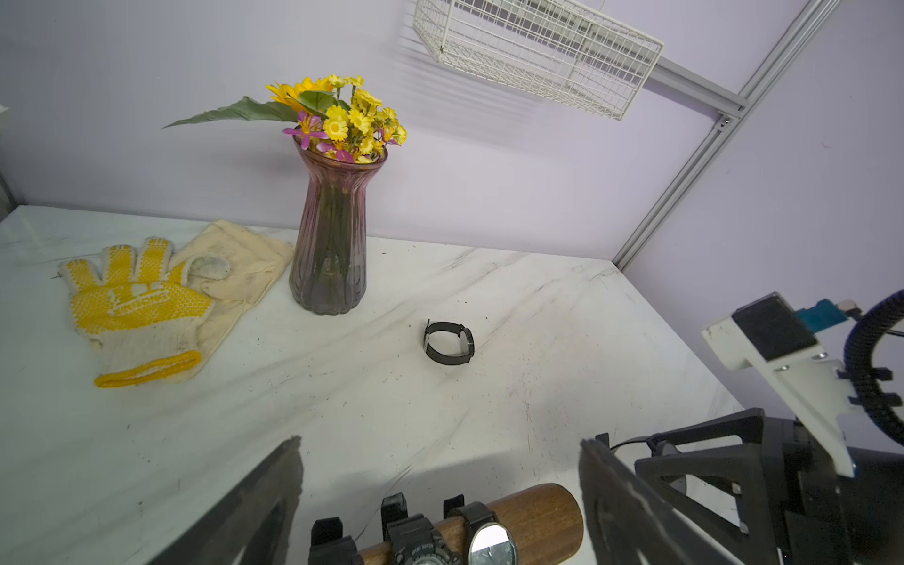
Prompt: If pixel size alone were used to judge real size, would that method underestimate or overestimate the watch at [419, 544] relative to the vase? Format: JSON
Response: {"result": "overestimate"}

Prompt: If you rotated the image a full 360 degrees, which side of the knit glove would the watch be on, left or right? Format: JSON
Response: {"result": "right"}

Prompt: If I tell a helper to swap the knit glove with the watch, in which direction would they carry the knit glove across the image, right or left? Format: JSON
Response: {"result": "right"}

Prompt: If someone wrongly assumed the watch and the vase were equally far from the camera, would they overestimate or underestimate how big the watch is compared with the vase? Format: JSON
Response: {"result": "overestimate"}

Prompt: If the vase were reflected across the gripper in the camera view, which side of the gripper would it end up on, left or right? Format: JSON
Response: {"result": "right"}

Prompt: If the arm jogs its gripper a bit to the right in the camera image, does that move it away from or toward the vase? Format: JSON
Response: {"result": "away from"}

